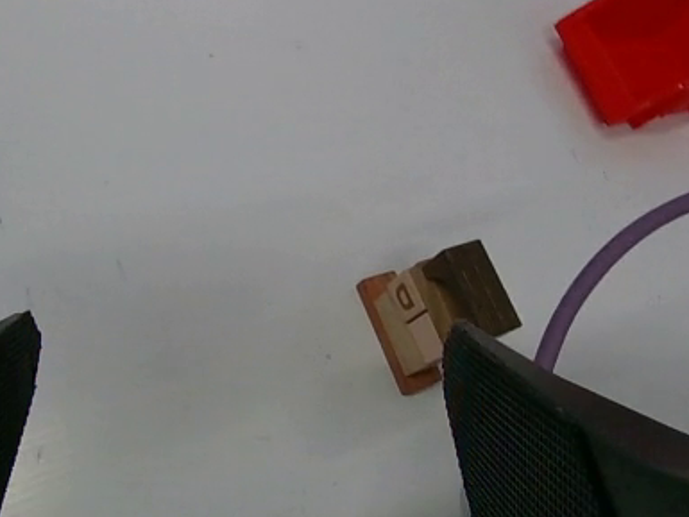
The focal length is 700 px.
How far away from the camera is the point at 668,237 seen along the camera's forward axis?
684 mm

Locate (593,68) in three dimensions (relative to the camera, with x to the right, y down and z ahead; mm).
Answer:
(236, -182, 694)

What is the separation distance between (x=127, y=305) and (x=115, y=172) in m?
0.10

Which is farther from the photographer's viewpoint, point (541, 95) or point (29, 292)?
point (541, 95)

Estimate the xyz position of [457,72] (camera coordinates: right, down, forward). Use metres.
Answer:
(0.105, -0.176, 0.673)

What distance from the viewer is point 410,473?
1.644ft

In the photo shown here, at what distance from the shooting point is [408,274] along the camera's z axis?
1.559 ft

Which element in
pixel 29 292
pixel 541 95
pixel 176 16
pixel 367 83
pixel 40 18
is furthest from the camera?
pixel 541 95

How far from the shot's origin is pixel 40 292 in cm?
45.3

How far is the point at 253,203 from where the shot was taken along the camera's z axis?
0.54 meters

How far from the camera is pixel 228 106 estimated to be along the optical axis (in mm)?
565

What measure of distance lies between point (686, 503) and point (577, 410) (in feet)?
0.10

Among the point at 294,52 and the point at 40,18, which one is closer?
the point at 40,18

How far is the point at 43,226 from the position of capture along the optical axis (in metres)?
0.47

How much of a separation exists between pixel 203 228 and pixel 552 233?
310 mm

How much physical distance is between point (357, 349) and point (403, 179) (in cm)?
16.0

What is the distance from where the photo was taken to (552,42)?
2.420 feet

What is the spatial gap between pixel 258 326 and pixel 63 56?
0.866 feet

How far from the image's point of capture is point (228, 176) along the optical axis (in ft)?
1.77

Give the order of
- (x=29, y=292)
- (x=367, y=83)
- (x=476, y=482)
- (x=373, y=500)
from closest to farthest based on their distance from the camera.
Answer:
(x=476, y=482)
(x=29, y=292)
(x=373, y=500)
(x=367, y=83)

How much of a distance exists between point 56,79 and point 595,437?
0.53 metres

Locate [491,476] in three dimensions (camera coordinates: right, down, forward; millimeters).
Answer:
(24, 36, 118)

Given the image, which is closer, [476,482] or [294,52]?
[476,482]
